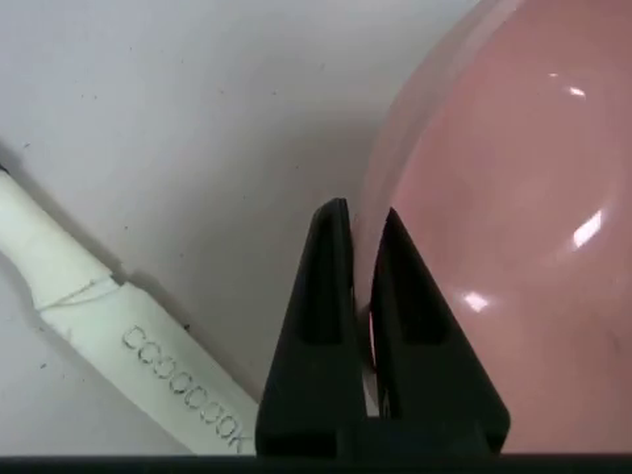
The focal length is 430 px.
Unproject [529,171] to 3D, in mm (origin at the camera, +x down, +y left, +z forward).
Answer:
(-23, -74, 147)

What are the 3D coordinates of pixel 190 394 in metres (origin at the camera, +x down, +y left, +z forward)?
(0.052, 0.042, 0.142)

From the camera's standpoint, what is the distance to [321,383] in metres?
0.068

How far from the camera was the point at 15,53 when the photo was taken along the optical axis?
0.155m

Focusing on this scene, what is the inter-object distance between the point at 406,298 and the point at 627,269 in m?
0.115

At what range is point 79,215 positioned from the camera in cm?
15.0

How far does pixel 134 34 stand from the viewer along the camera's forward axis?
0.535ft

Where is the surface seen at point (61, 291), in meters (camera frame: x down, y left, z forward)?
(0.017, 0.081, 0.137)

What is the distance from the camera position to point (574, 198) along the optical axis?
0.152m

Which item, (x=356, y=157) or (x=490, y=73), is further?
(x=356, y=157)

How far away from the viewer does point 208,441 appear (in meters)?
0.140

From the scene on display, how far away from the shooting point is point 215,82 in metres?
0.166

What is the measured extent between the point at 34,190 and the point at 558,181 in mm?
183

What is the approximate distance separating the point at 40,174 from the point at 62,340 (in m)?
0.058

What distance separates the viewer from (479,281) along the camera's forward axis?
15.9cm

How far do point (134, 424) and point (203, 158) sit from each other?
3.79 inches

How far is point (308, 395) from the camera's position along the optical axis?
0.217ft

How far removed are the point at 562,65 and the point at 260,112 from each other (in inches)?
4.10

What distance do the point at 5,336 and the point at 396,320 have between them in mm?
134
